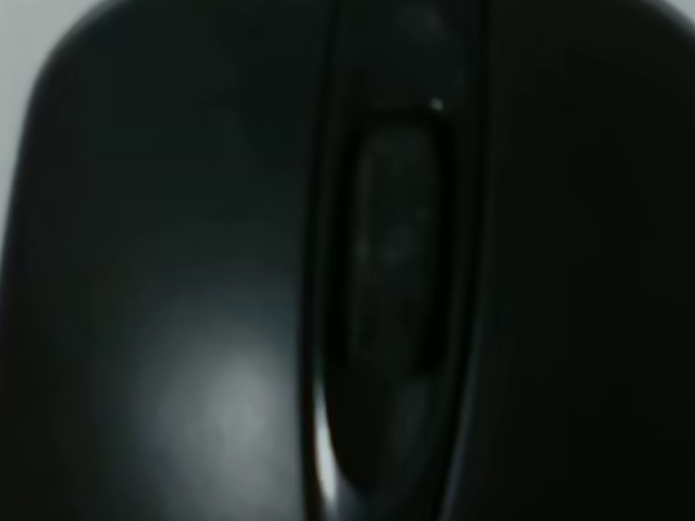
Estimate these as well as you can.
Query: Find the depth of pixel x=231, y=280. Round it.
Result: 9 centimetres
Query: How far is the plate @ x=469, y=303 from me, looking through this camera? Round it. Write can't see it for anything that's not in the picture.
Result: can't see it
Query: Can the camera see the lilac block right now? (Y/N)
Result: N
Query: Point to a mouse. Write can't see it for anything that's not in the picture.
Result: x=392, y=365
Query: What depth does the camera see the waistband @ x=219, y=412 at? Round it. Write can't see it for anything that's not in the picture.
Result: can't see it
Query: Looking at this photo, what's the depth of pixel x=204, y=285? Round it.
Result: 9 centimetres
